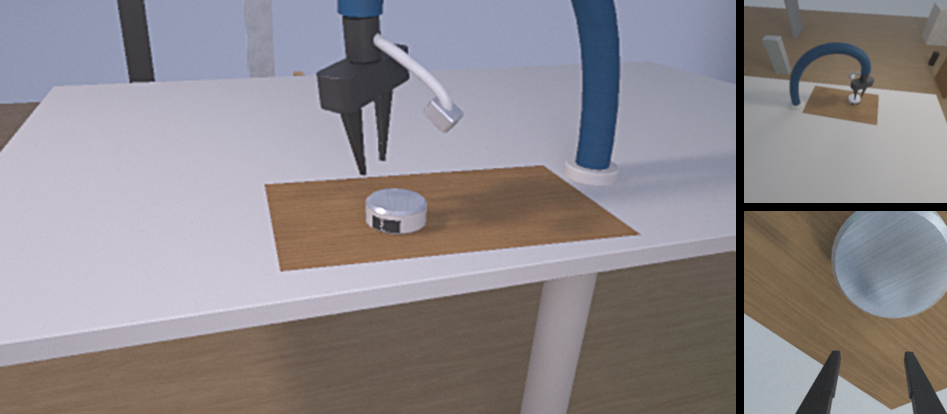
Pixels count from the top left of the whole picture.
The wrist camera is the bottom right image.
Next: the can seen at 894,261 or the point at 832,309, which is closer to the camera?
The can seen at 894,261, I think.
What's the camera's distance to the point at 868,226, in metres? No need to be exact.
The camera is 0.12 metres from the point at 868,226.
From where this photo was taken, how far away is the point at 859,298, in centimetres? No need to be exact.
Close to 15 centimetres.
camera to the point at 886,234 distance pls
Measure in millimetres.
It's about 118 millimetres away.
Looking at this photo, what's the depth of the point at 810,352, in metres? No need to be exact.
That's 0.26 metres.
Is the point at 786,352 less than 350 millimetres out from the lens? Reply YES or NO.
YES
